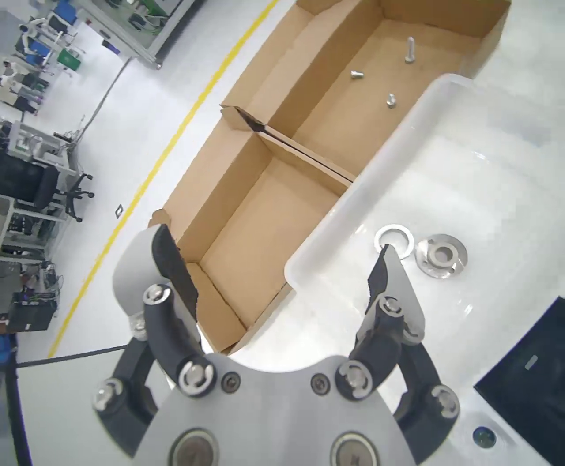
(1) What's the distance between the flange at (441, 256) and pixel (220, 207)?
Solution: ~37.4 centimeters
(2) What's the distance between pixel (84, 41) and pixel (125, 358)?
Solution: ~689.6 centimeters
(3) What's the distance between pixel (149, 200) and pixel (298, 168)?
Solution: ~197.4 centimeters
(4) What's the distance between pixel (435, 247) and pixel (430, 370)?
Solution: ~23.0 centimeters
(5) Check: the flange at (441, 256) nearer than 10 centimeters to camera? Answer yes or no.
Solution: No
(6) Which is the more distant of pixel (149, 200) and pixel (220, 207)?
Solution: Pixel (149, 200)
